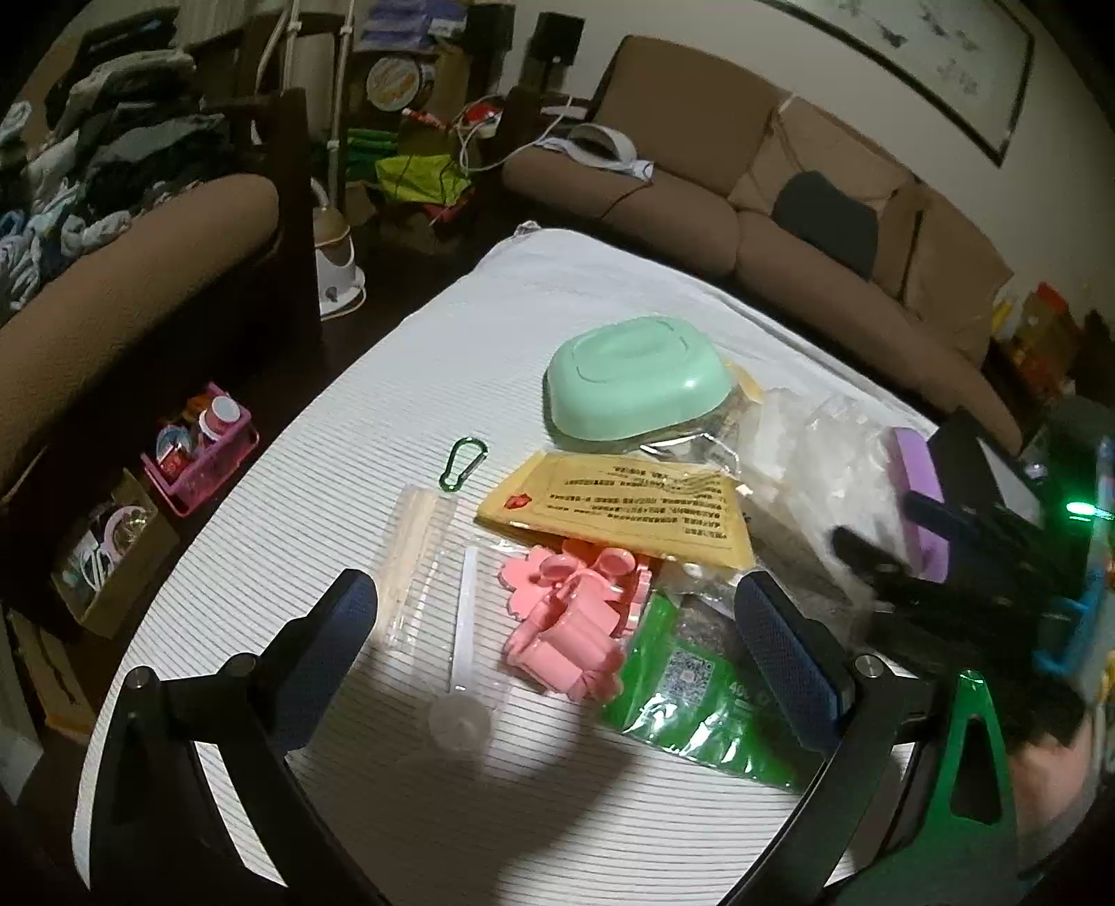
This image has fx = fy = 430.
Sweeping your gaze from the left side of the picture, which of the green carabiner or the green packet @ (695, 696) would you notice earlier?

The green carabiner.

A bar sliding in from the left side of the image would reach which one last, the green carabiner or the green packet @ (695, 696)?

The green packet.

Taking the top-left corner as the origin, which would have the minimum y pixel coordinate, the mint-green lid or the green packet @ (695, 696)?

The mint-green lid.

